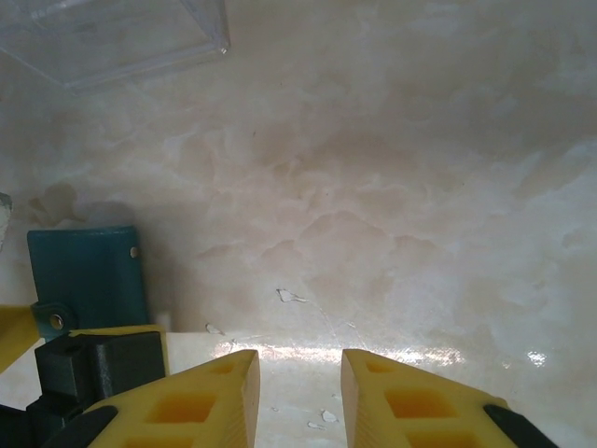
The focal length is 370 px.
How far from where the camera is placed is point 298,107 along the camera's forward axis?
0.18 meters

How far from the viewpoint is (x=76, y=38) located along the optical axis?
0.688ft

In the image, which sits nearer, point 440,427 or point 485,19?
point 440,427

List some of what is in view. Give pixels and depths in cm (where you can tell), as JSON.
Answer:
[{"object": "worktop", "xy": [392, 187], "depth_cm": 17.6}, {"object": "clear plastic box", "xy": [112, 37]}]

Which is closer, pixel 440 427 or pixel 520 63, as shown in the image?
pixel 440 427

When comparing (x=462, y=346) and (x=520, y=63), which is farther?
(x=462, y=346)

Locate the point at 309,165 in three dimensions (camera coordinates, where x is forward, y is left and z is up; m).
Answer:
(0.185, -0.005, 0.031)

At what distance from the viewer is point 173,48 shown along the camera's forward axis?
195 mm

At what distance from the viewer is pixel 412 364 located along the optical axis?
0.19m

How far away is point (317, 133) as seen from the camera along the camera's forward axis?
7.15 inches

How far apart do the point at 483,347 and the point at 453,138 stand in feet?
0.33

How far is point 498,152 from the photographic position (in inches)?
6.37

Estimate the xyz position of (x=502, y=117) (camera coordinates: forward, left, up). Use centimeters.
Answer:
(15.9, -8.9, 4.9)

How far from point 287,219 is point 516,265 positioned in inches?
4.36

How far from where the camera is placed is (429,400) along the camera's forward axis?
2.76 inches

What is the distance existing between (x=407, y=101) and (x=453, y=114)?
0.071 feet

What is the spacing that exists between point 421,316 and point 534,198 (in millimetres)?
75

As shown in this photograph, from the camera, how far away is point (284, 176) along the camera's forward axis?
18.9 cm
